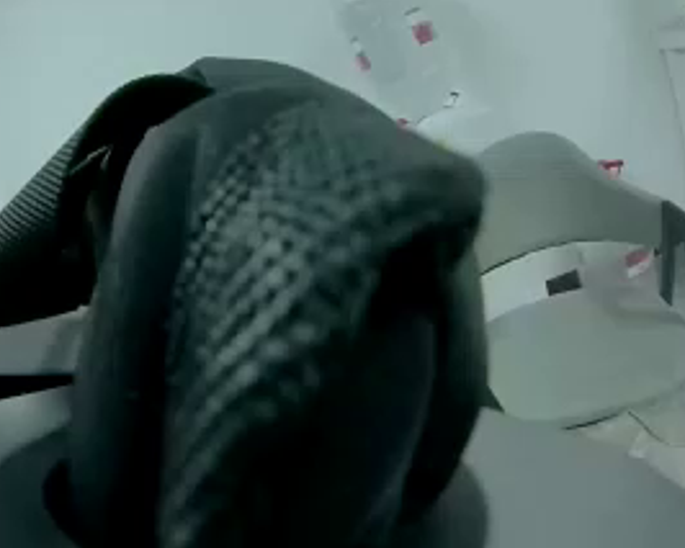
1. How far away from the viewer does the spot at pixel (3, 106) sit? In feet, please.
4.5
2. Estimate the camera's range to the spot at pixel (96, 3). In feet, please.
3.8
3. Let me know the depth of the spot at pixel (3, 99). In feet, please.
4.4
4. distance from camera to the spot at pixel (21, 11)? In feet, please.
3.8
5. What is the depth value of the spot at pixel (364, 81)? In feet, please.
4.2
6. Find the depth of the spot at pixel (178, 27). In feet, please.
3.9
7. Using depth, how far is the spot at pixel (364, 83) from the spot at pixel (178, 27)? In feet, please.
2.5
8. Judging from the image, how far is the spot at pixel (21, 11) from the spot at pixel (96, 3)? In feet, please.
1.6
